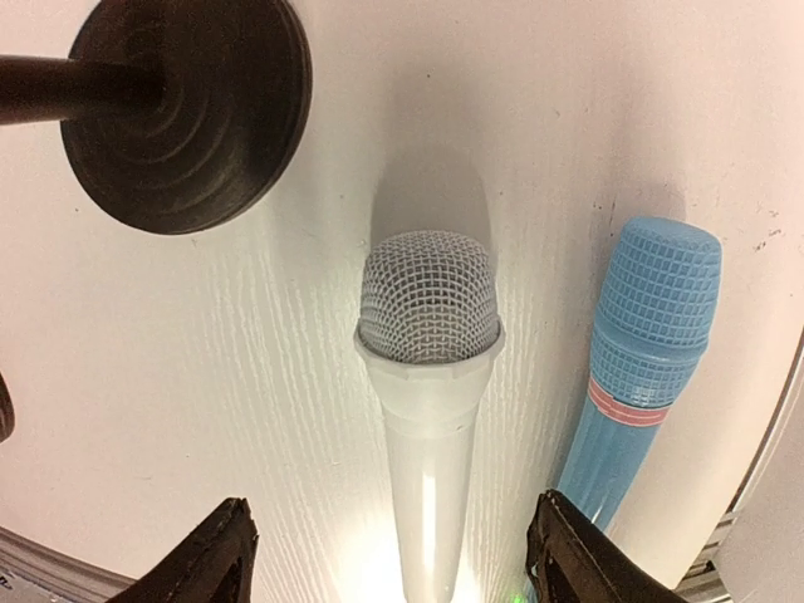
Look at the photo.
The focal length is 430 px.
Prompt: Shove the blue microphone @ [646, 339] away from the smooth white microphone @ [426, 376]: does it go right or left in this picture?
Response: right

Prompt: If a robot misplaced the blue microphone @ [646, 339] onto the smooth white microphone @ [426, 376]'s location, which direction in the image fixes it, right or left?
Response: right

